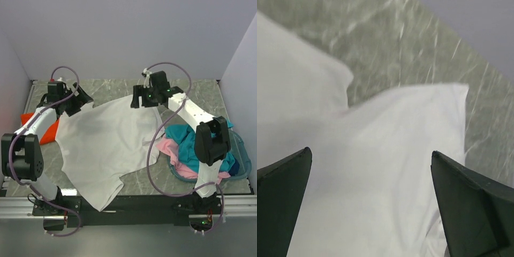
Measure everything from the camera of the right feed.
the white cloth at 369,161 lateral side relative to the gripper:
Left.
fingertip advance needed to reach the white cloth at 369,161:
4.1 inches.
